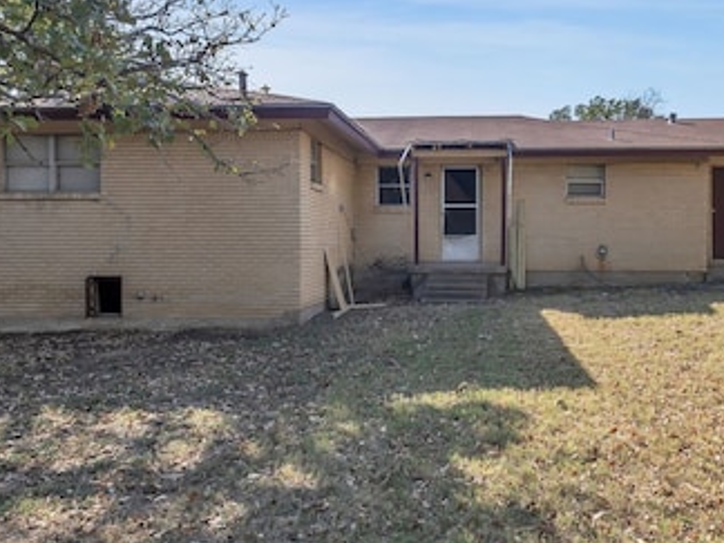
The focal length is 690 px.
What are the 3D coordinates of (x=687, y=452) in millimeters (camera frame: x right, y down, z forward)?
(2386, 1325, 4873)

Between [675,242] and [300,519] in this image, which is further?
[675,242]

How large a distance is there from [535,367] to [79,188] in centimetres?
749

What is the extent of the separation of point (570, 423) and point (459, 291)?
8.07 m

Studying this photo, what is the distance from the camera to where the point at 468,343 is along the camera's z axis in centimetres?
909

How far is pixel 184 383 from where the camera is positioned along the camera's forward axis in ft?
25.8

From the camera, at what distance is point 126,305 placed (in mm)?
10991

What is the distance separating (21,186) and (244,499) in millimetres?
8401

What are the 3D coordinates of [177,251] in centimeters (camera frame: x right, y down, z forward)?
(-272, -31, 1082)

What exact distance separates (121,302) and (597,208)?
32.1 ft

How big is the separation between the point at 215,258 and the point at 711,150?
398 inches

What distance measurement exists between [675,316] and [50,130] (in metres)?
9.86

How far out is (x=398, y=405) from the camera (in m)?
6.45

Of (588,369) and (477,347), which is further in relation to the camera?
(477,347)

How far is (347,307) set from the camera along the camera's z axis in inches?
501

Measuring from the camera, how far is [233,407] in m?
6.84

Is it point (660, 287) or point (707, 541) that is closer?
point (707, 541)

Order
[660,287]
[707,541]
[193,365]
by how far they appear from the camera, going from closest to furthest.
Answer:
[707,541], [193,365], [660,287]

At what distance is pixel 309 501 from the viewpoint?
4468mm

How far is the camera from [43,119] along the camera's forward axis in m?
10.4

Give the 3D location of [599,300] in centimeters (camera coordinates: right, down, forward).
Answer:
(437, 53, 1228)

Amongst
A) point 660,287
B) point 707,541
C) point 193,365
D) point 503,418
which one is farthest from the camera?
point 660,287

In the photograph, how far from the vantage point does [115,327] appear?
36.0 feet
